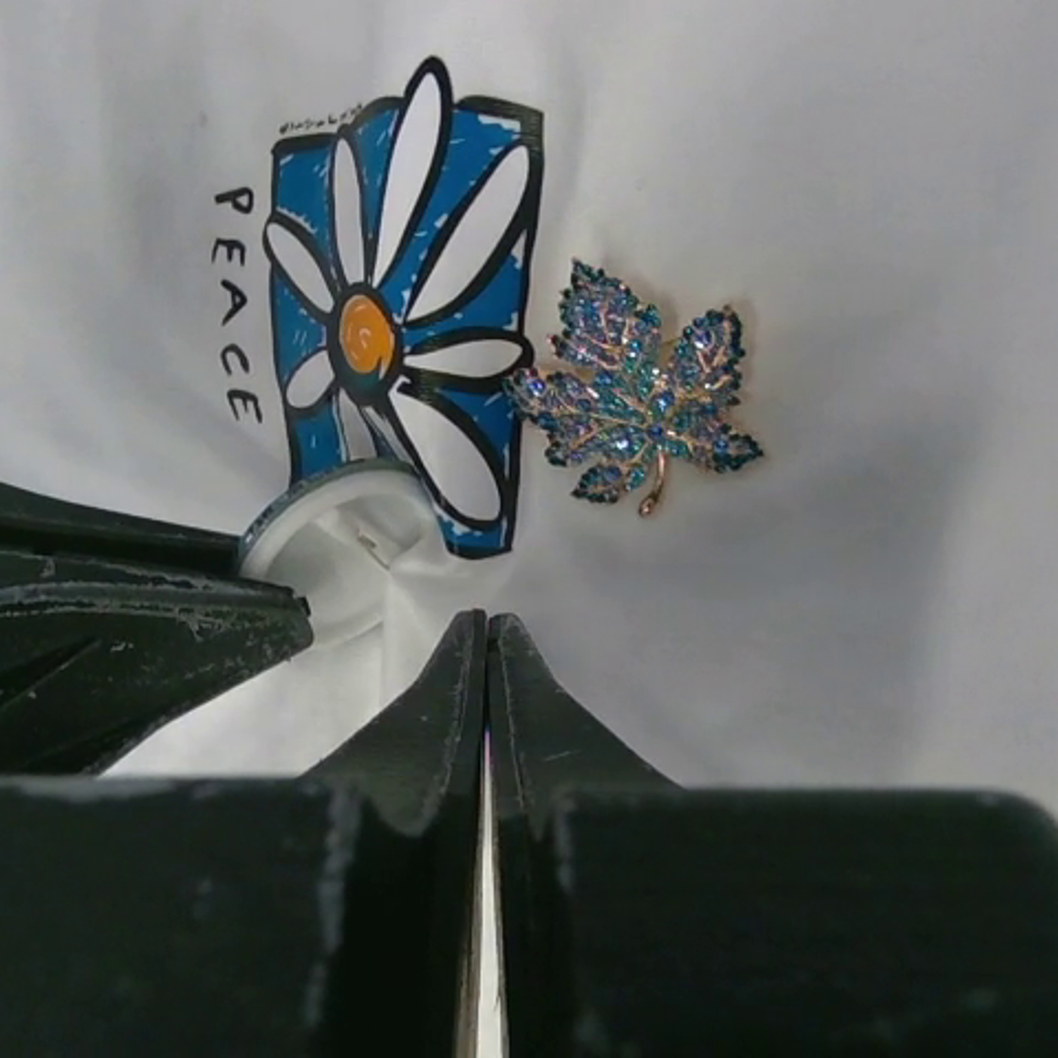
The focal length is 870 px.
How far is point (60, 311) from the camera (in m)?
0.21
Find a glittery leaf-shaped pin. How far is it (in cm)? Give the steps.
Location: (644, 402)
Endpoints: (607, 501), (661, 331)
Size in pixels = √((661 − 607)² + (501 − 331)²) = 178 px
Actual size ≈ 2.9 cm
Distance = focal length × actual size / size in pixels = 870 × 2.9 / 178 = 14.2 cm
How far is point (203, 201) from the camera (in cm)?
18.0
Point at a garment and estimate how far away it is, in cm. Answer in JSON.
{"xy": [933, 199], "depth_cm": 11.2}
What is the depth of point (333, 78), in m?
0.16
